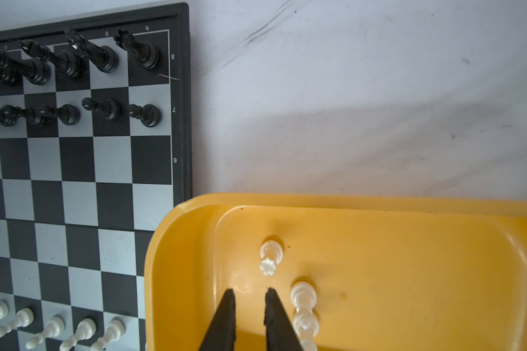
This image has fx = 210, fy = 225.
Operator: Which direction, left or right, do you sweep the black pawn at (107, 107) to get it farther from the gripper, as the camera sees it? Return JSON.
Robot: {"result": "left"}
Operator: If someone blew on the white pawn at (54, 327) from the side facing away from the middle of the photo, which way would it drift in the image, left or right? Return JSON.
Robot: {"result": "right"}
